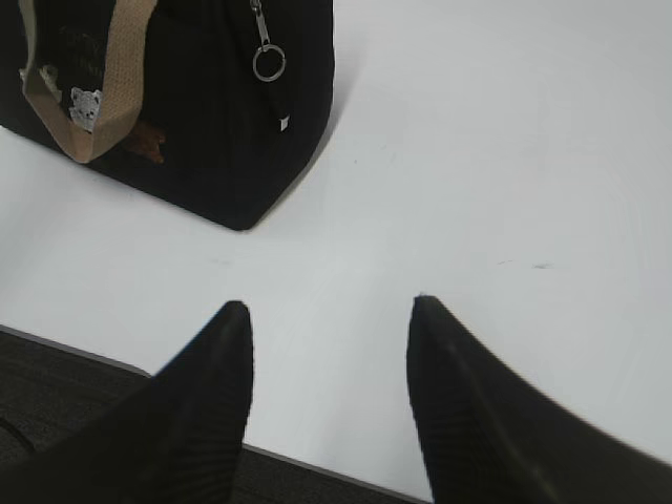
Query: What distance is point x=629, y=103 from the camera at? Round it. Spell it out.
Result: forty-seven centimetres
Query: how much deeper in the frame is point x=616, y=427 than point x=226, y=403
Round it. Spell it out.
Result: twenty-three centimetres
Query: Range to point x=401, y=181? Round it. Spell it out.
Result: forty-two centimetres
Query: How much distance separates the camera from point x=132, y=389? Round it. Spell it out.
Result: thirty-two centimetres
